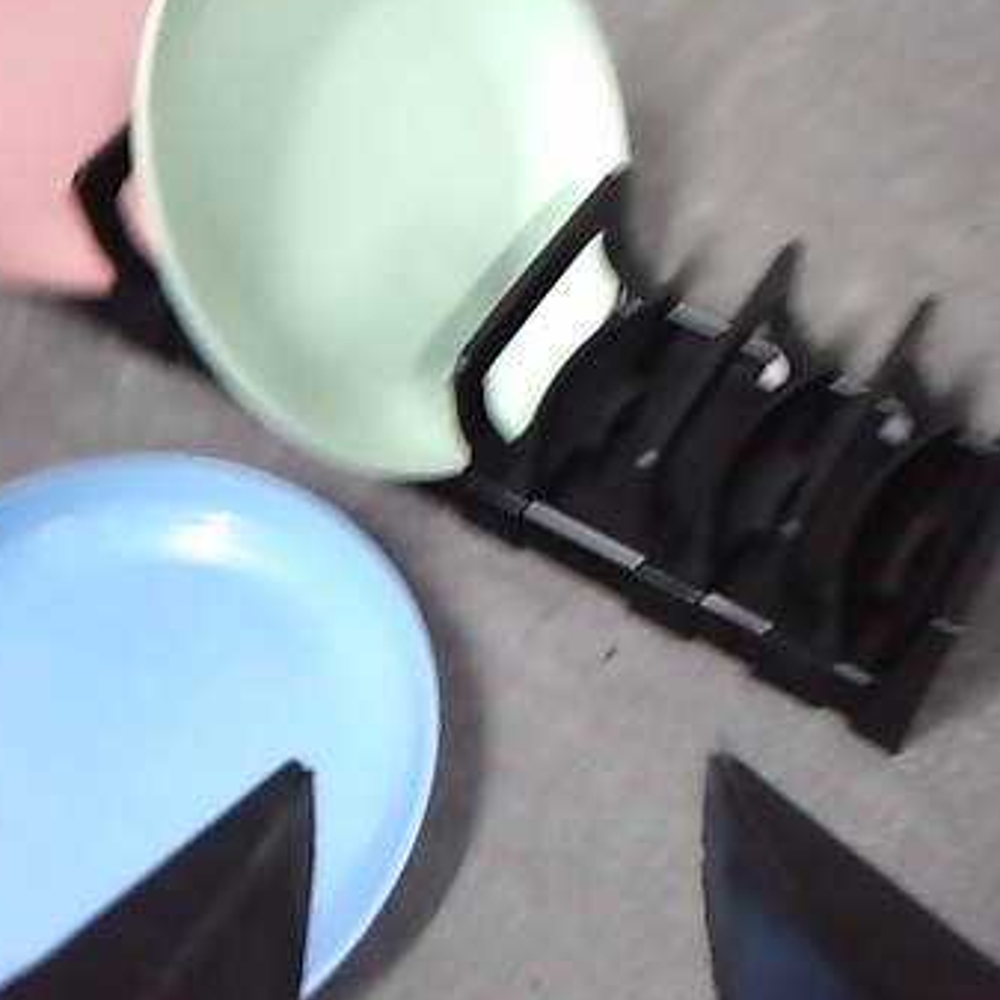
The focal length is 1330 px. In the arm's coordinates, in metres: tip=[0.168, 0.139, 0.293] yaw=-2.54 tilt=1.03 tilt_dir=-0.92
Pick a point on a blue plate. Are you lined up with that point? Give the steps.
Blue plate: pixel (96, 737)
Spot straight below the gripper: below the image
Offset right in the image ~ -0.148 m
Offset up in the image ~ 0.141 m
Image right, in the arm's axes = (cos(yaw), sin(yaw)) = (cos(-2.54), sin(-2.54)) = (-0.824, -0.566)
Image up, in the arm's axes = (-sin(yaw), cos(yaw)) = (0.566, -0.824)
Move = offset right * image right + offset up * image up = -0.148 * (-0.824, -0.566) + 0.141 * (0.566, -0.824) = (0.202, -0.032) m
New position = tip + move = (0.168, 0.139) + (0.202, -0.032) = (0.370, 0.107) m
Length of the move = sqrt(0.202**2 + (-0.032)**2) = 0.205 m
Lined up (within 0.02 m)? 0.205 >= 0.02, so no
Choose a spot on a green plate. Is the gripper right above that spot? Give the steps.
Green plate: pixel (375, 132)
Spot straight below the gripper: below the image
Offset right in the image ~ -0.059 m
Offset up in the image ~ 0.323 m
Image right, in the arm's axes = (cos(yaw), sin(yaw)) = (cos(-2.54), sin(-2.54)) = (-0.824, -0.566)
Image up, in the arm's axes = (-sin(yaw), cos(yaw)) = (0.566, -0.824)
Move = offset right * image right + offset up * image up = -0.059 * (-0.824, -0.566) + 0.323 * (0.566, -0.824) = (0.231, -0.233) m
New position = tip + move = (0.168, 0.139) + (0.231, -0.233) = (0.399, -0.094) m
Length of the move = sqrt(0.231**2 + (-0.233)**2) = 0.328 m
Lined up (within 0.02 m)? 0.328 >= 0.02, so no
